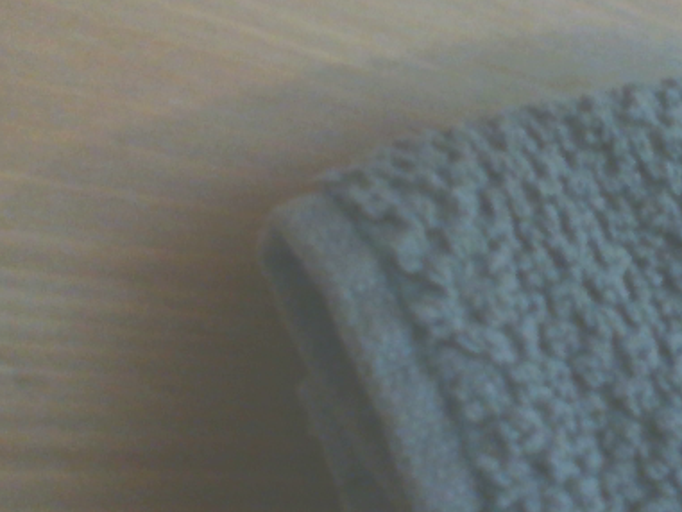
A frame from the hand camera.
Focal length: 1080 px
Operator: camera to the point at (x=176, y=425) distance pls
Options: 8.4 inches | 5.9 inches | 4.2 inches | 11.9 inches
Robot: 4.2 inches
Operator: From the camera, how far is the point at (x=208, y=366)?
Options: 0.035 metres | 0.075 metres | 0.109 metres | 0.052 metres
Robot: 0.109 metres
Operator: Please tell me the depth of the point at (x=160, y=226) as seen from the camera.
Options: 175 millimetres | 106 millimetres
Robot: 106 millimetres
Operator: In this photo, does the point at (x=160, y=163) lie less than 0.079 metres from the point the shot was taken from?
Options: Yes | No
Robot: No
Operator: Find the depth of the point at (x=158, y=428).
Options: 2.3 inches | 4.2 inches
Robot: 4.2 inches
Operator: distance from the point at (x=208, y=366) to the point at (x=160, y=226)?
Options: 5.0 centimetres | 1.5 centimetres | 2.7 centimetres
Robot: 1.5 centimetres
